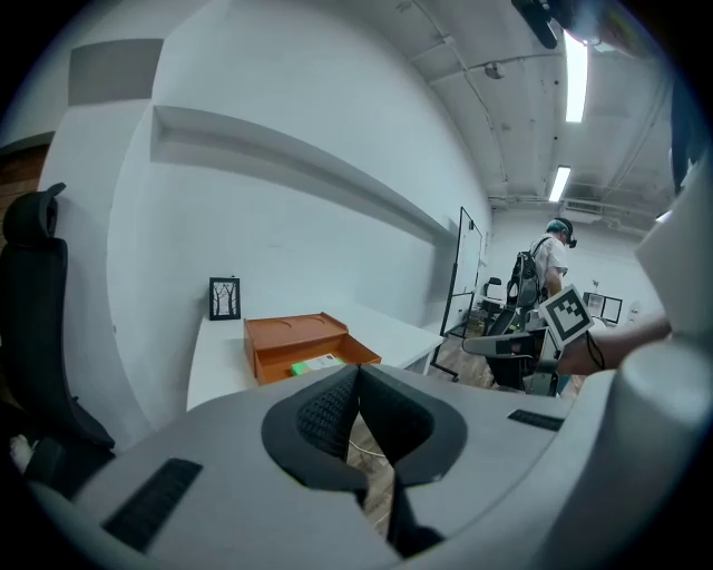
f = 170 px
### what depth is the spot at pixel (497, 267) at
[centimeters] No need to be exact.
380 centimetres.

### the spot at pixel (471, 176) vs the spot at pixel (349, 279), which is further away
The spot at pixel (471, 176) is farther.

### Is the spot at pixel (338, 184) farther from the camera than the spot at pixel (430, 325), or is it the other way around?
The spot at pixel (430, 325) is farther.

